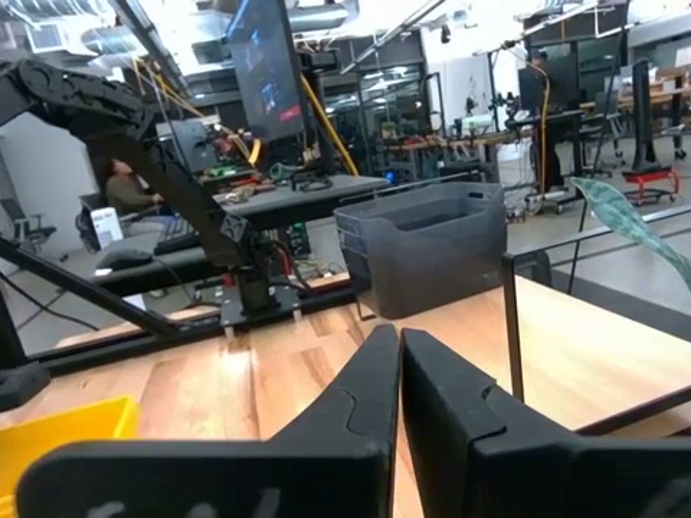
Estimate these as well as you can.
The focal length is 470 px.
- Report the depth value at point (389, 105). Round it. Answer in a sentence.
- The z-distance from the camera to point (389, 105) is 453 cm.
- what is distance between point (206, 203) and point (341, 347)
Round it. Answer in a sentence.
- Taking depth into account, point (206, 203) and point (341, 347) are 27 cm apart.
- What's the camera's distance to point (206, 203)? Round it. Answer in a sentence.
- Point (206, 203) sits 65 cm from the camera.
- Point (671, 41) or point (638, 357): which one is nearer the camera? Answer in a sentence.
- Looking at point (671, 41) and point (638, 357), the camera sits closer to point (638, 357).
- How far is it from point (350, 402) over to point (671, 41)? Round it. Answer in a sentence.
- The segment joining point (350, 402) and point (671, 41) has a length of 513 cm.
- Taking depth into account, what's the distance between point (638, 357) and point (389, 105)? Round it. Answer in a sentence.
- Between point (638, 357) and point (389, 105), the distance is 444 cm.
- i need the depth for point (350, 402)
Round it. Answer in a sentence.
- In camera coordinates, point (350, 402) has a depth of 7 cm.
- Tell me the distance between the camera and point (341, 347). Round it. Answer in a sentence.
- Point (341, 347) is at a depth of 61 cm.
